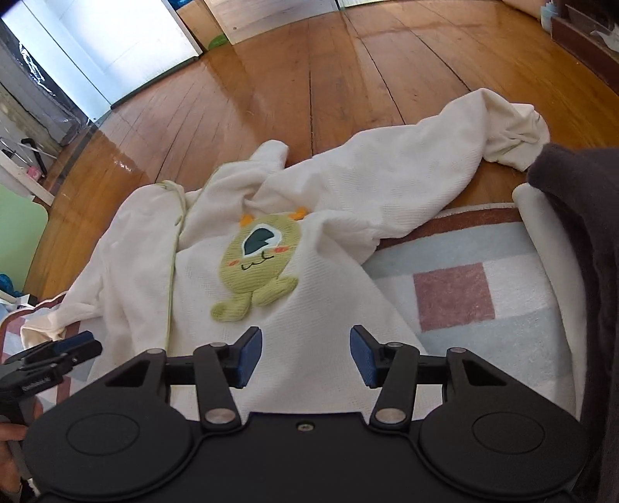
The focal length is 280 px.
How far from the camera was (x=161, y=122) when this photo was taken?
28.72 inches

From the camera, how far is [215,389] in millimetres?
67

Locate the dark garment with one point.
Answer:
(580, 232)

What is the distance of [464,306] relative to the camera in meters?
0.236

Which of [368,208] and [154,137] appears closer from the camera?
[368,208]

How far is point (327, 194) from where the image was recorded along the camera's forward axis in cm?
31.1

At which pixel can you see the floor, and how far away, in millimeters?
(271, 77), 607 millimeters

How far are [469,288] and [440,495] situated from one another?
9.73 inches

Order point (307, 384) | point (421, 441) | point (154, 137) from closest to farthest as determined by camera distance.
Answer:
point (421, 441) < point (307, 384) < point (154, 137)

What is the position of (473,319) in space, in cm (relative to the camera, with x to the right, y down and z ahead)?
(15.4, 4.7, 22.7)

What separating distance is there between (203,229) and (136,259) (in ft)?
0.354

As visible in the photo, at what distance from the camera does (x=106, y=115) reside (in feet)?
4.109

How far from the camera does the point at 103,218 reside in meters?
0.587

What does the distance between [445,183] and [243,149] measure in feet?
1.160

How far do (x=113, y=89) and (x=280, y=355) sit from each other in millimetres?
1712

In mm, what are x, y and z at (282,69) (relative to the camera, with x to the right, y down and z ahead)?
(-53, -507, 613)

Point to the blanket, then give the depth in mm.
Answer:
(464, 293), 241 mm

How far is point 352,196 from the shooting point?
297 millimetres

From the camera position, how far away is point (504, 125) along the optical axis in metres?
0.269

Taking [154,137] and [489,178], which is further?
[154,137]
